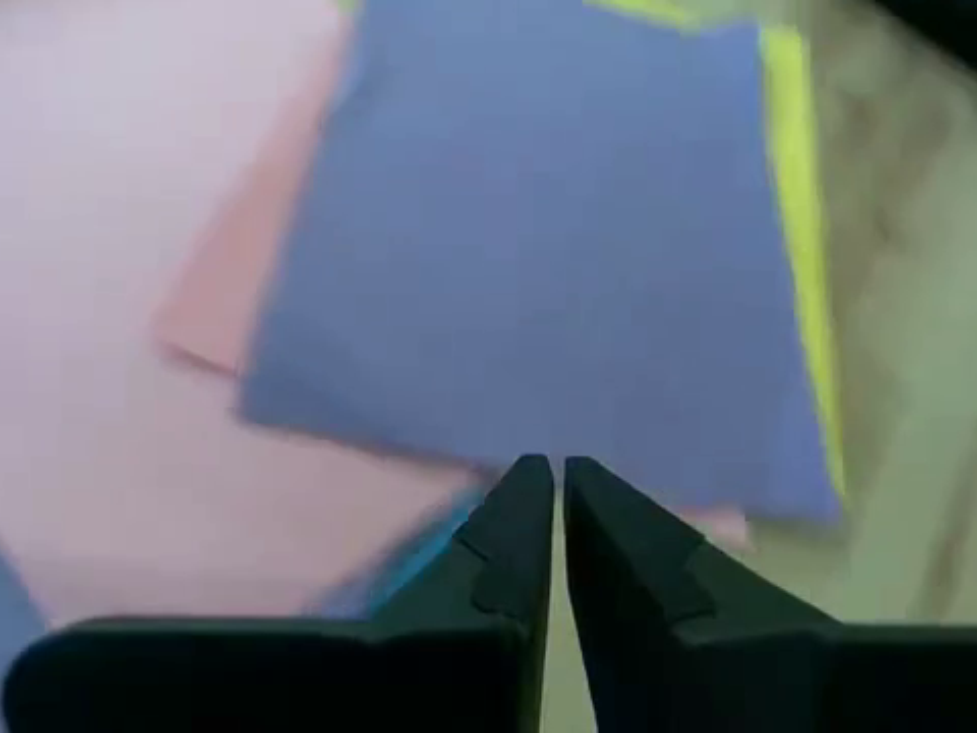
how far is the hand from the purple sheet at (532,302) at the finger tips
About 18.3 cm from the purple sheet at (532,302).

